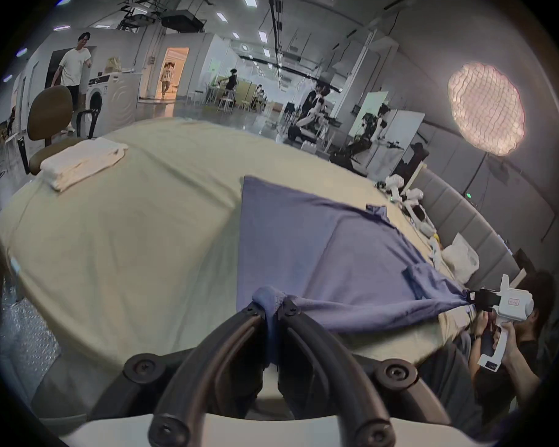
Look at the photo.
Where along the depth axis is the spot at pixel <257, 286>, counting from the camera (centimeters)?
Approx. 23.0 centimetres.
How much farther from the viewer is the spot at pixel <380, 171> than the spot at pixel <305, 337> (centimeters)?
Approx. 282.8 centimetres.
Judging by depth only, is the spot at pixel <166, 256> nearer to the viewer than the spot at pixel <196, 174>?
Yes.
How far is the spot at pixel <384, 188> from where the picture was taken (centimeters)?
Approx. 109.5 centimetres.
